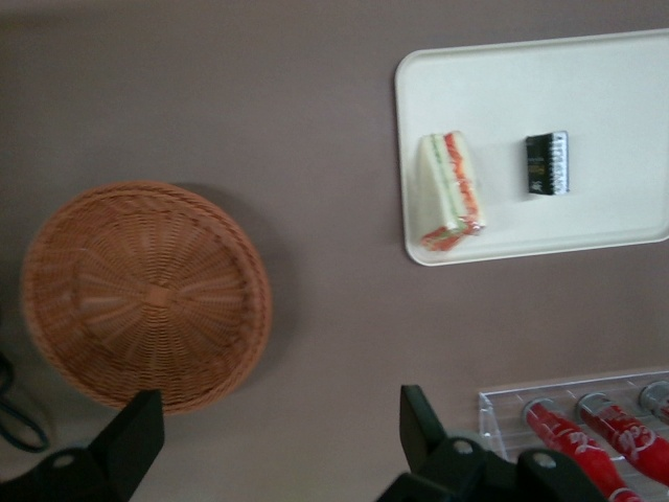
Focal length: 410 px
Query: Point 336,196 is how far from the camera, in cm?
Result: around 52.5 centimeters
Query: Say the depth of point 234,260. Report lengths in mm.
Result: around 518 millimeters
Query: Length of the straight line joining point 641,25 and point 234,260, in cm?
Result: around 58.3 centimeters
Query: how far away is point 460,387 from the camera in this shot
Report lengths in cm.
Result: around 59.1 centimeters
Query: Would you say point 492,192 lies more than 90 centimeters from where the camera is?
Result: no
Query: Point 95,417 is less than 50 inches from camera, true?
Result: yes
